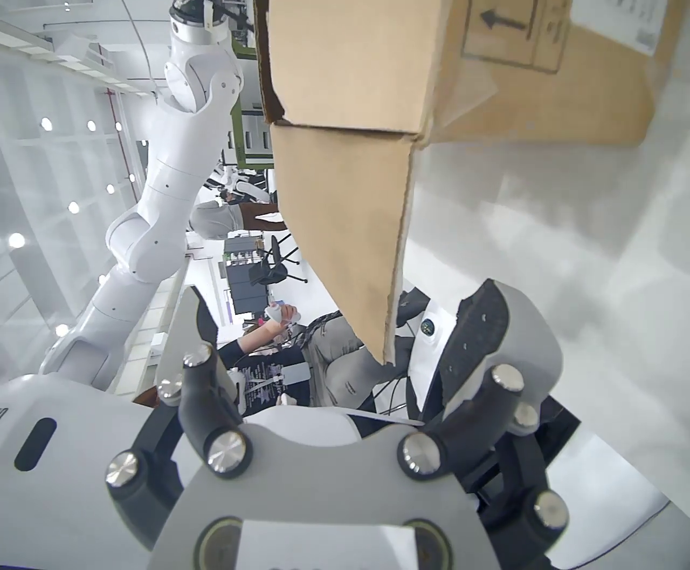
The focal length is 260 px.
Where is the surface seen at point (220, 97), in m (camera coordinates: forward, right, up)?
(0.370, -0.172, 0.266)

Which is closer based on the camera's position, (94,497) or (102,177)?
(94,497)

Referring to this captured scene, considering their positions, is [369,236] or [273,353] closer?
[369,236]

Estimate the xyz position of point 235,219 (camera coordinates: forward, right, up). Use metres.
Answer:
(2.784, -1.090, 0.609)

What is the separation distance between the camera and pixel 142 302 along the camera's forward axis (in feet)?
1.62

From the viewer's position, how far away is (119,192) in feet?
21.06

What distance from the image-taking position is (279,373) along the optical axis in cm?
108.1

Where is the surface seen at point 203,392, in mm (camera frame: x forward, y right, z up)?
(73, -38, -34)

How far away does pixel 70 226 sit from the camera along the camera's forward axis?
5.12 m

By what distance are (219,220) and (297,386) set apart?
7.200 feet

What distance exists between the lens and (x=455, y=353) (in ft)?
0.29

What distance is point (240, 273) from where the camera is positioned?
5963mm

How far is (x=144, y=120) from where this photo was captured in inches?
244.40

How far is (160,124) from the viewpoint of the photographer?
1.209 feet

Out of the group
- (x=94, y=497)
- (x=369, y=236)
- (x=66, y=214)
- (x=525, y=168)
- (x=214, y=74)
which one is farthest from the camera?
(x=66, y=214)

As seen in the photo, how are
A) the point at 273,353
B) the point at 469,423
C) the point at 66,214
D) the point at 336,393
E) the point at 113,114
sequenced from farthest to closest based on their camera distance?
the point at 113,114 → the point at 66,214 → the point at 273,353 → the point at 336,393 → the point at 469,423

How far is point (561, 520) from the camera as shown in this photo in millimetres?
53

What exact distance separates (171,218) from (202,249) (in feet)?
23.71

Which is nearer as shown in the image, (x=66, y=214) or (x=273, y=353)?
(x=273, y=353)

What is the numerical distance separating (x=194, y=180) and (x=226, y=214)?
251.2cm

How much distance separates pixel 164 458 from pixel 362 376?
907mm

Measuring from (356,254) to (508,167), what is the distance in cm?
17.0

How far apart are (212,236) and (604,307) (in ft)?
9.91
